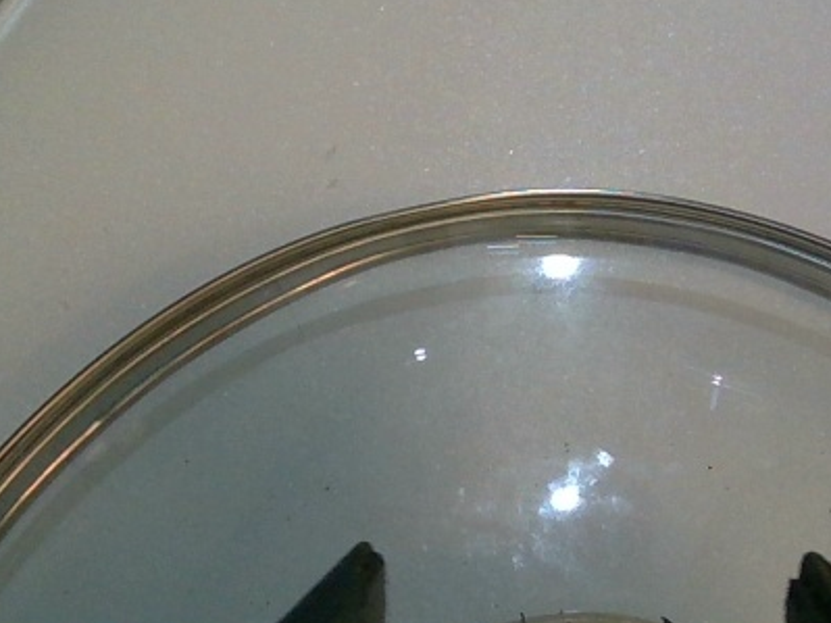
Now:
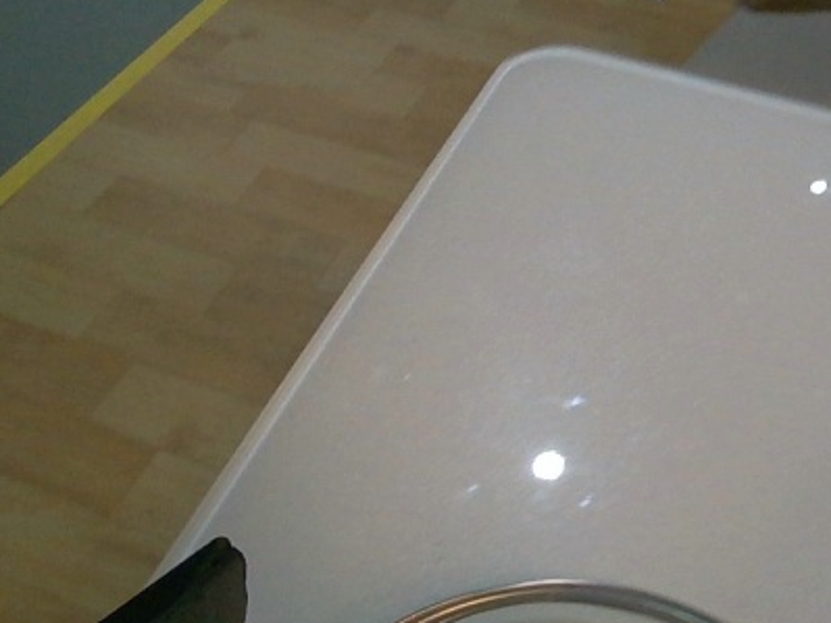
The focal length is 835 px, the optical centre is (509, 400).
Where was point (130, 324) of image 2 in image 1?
hidden
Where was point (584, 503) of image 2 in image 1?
[610, 114]
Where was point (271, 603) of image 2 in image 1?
[73, 264]
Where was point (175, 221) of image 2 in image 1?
out of view
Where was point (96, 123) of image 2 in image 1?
out of view
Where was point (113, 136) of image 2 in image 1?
out of view
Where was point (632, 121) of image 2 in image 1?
out of view
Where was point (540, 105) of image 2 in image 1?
out of view
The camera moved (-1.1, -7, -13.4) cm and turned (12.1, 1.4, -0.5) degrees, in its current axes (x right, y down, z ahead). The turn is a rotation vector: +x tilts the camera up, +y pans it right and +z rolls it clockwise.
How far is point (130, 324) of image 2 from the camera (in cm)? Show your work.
In image 1: hidden, so can't triangulate
Depth by eye: about 129.6 cm
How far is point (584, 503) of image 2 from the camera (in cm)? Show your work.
In image 1: (610, 114)
Lens distortion: small
Corrected for the turn = (610, 114) rotated by (-12.1, -1.4, 0.5) degrees = (587, 302)
Disparity in y = 302 - 503 = -201 px
Pixels from centre = 302 - 400 = -98 px
Depth = (focal length * move down - pixels from centre * move ahead) / disparity = (835 * (-7) - (-98) * (-13.4)) / (-201) = (-5845 - 1313.2) / (-201) = -7158.2 / (-201) = 35.6 cm
